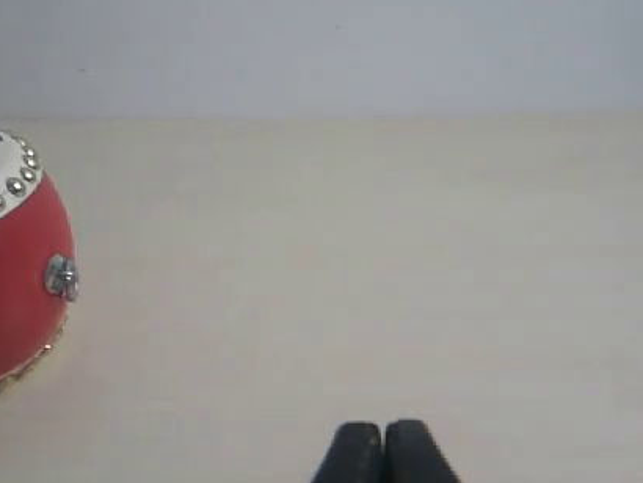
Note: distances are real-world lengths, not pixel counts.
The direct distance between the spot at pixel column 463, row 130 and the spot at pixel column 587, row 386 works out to 31.6 centimetres.
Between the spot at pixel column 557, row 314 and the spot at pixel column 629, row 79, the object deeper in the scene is the spot at pixel column 629, row 79.
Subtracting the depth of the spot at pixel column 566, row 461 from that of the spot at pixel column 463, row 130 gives 30.8 centimetres.
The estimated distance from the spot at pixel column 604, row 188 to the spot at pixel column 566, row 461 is 28.1 centimetres.
